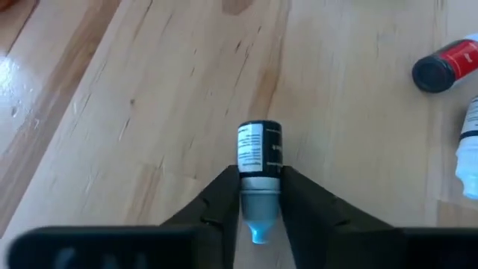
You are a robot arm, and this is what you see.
(1) Would the gripper have to move left or right to meet the red label at <460, 55>?
Solution: Right.
(2) Can you tell how far the red label at <460, 55> is from the camera?
Solution: About 11.4 cm.
